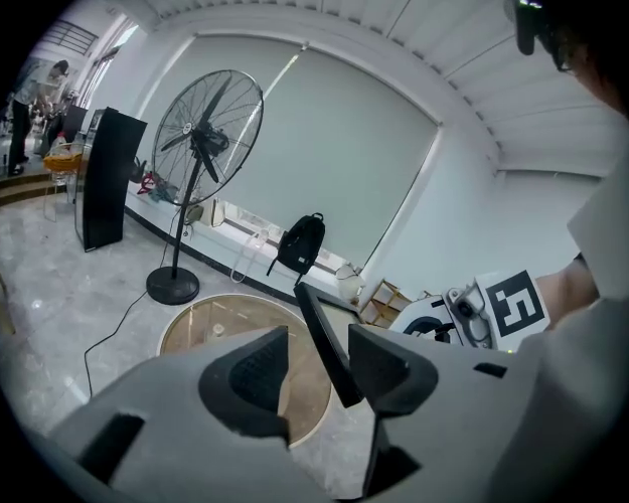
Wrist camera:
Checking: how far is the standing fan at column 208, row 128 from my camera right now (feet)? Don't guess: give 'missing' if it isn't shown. 1.8 feet
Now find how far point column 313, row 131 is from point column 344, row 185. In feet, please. 1.9 feet
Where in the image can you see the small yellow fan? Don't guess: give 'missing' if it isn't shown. missing
